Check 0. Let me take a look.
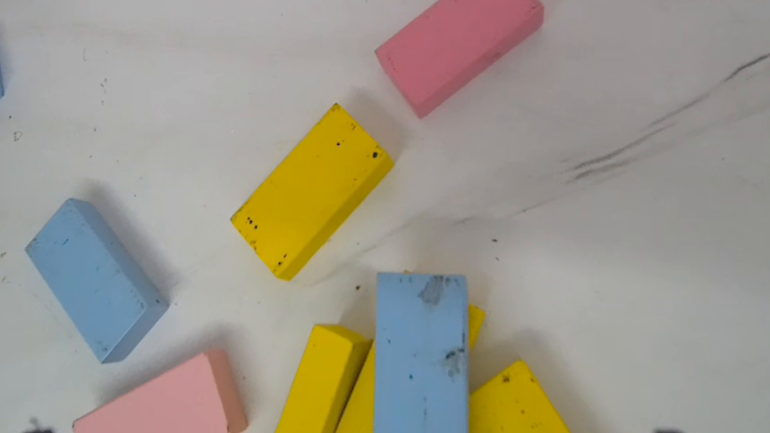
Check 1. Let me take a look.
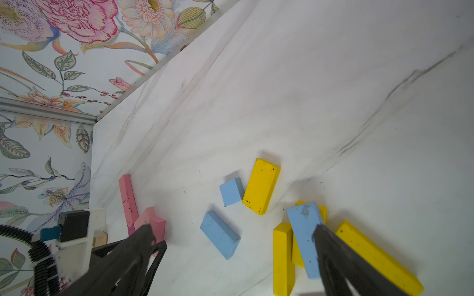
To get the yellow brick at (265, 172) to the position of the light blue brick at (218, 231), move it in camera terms 0.062 m left, 0.085 m down and 0.031 m forward.
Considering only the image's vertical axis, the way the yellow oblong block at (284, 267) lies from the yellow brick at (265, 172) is down.
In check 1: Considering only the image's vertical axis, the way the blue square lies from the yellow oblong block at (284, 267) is up.
